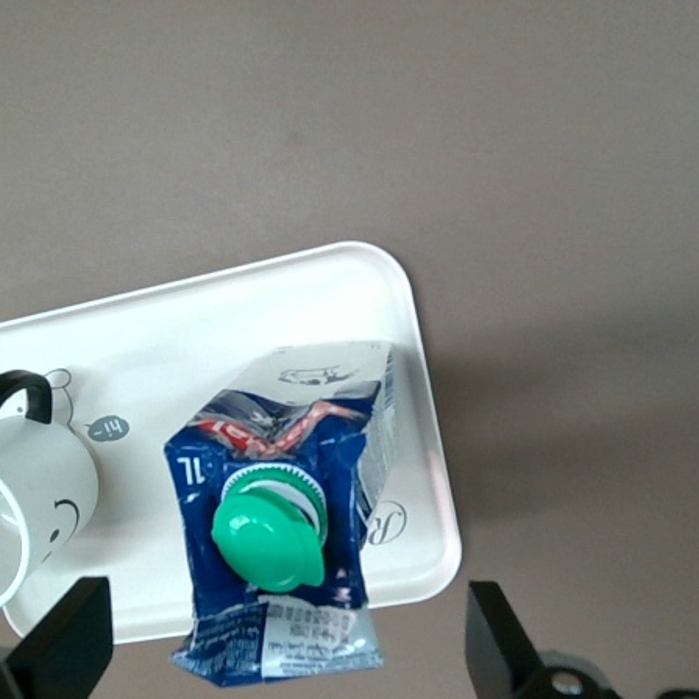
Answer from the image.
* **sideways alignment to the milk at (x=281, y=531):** left by 0.3 centimetres
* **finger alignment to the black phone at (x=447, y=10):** can't see any black phone
